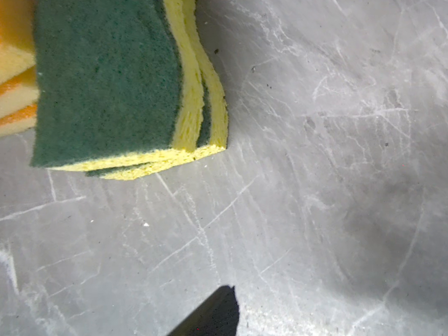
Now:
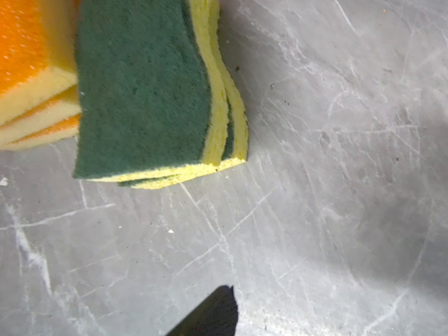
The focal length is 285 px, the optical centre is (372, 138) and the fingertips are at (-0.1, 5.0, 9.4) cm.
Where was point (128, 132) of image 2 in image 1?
[90, 115]
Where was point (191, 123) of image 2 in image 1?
[159, 104]
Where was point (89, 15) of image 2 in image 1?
out of view
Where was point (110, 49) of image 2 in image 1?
[70, 25]
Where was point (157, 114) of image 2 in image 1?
[122, 94]
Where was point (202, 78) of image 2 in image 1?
[172, 56]
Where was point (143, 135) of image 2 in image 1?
[106, 118]
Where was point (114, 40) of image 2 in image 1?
[74, 16]
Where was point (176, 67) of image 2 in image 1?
[142, 44]
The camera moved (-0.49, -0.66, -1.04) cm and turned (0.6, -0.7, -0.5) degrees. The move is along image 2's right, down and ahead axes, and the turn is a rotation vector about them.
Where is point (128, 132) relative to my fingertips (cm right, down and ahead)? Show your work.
Same point in image 1: (90, 115)
Lens distortion: small
With the camera's turn undone = (90, 115) rotated by (-0.6, 0.7, 0.5) degrees = (97, 116)
Shift in x = 97 - 128 = -31 px
Pixels from centre = 97 - 372 = -275 px
Depth = (focal length * move right - pixels from centre * move ahead) / shift = (285 * (-0.49) - (-275) * (-1.04)) / (-31) = (-139.65 - 286) / (-31) = -425.65 / (-31) = 13.7 cm
Right of the camera = (x - centre x) * depth / focal length = (128 - 372) * 13.7 / 285 = -11.7 cm
Down from the camera = (y - centre y) * depth / focal length = (132 - 138) * 13.7 / 285 = -0.3 cm
Offset = (right, down, depth) - fingertips = (-11.7, -0.3, 13.7) - (-0.1, 5.0, 9.4) = (-11.6, -5.3, 4.3) cm
Is that point where the fingertips would close? no
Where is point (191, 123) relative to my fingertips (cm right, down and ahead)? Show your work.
Same point in image 1: (159, 104)
Lens distortion: small
With the camera's turn undone = (159, 104) rotated by (-0.6, 0.7, 0.5) degrees = (165, 105)
Shift in x = 165 - 191 = -26 px
Pixels from centre = 165 - 372 = -207 px
Depth = (focal length * move right - pixels from centre * move ahead) / shift = (285 * (-0.49) - (-207) * (-1.04)) / (-26) = (-139.65 - 215.28) / (-26) = -354.93 / (-26) = 13.7 cm
Right of the camera = (x - centre x) * depth / focal length = (191 - 372) * 13.7 / 285 = -8.7 cm
Down from the camera = (y - centre y) * depth / focal length = (123 - 138) * 13.7 / 285 = -0.7 cm
Offset = (right, down, depth) - fingertips = (-8.7, -0.7, 13.7) - (-0.1, 5.0, 9.4) = (-8.6, -5.7, 4.3) cm
Is that point where the fingertips would close? no
